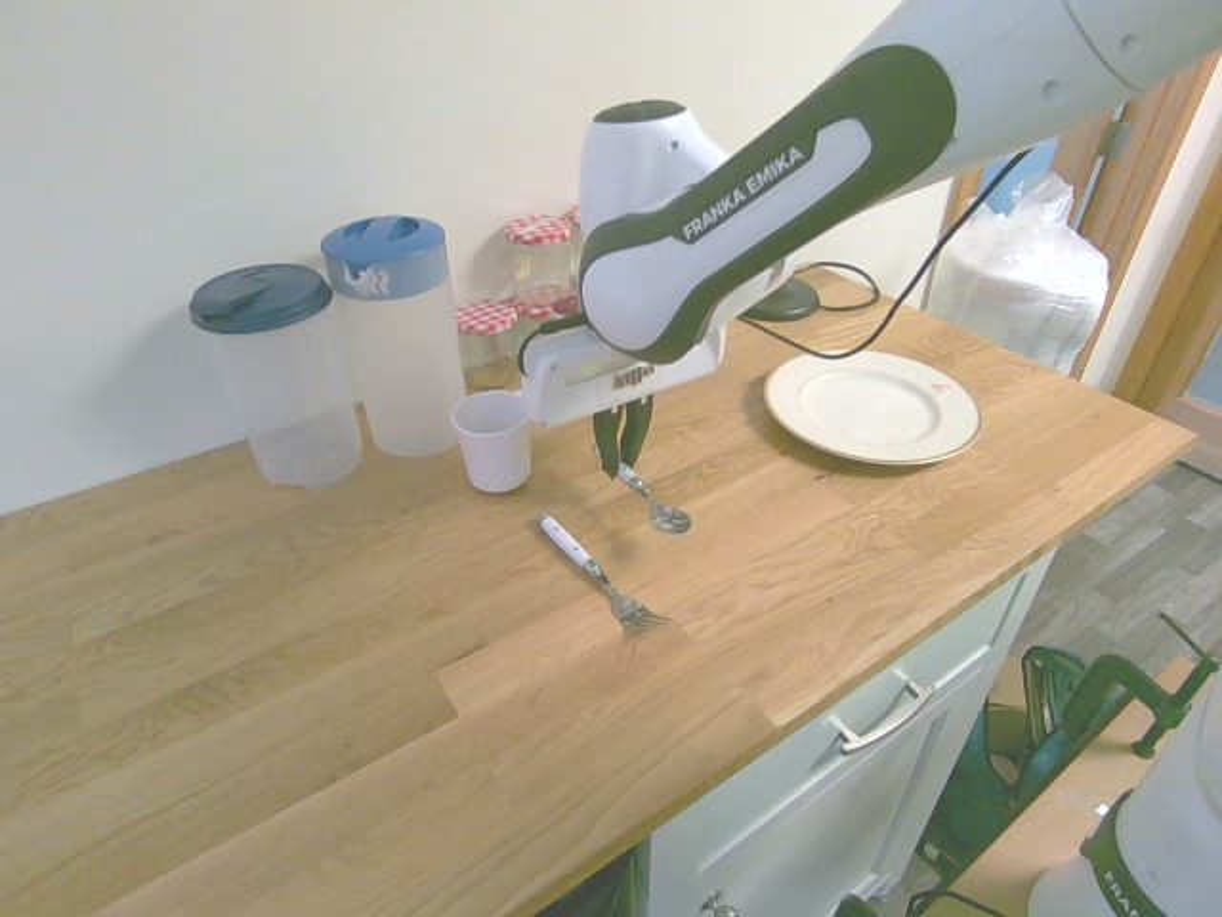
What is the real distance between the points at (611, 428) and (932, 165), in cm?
39.8
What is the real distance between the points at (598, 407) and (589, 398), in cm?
1.8
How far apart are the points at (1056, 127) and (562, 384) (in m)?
0.389
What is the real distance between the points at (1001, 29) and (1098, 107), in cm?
6.6
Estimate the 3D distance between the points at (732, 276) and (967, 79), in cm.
14.4
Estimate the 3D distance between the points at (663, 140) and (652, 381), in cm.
22.7
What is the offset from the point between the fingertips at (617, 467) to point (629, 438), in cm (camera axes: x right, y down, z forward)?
1.1, -2.9, -3.0
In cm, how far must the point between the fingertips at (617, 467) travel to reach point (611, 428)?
6.7
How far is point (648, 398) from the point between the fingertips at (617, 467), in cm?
9.1
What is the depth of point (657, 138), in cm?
51.8
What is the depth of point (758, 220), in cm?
40.3
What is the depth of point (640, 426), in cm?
72.9
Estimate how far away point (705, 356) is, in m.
0.706
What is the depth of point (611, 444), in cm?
72.3
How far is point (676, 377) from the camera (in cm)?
70.3
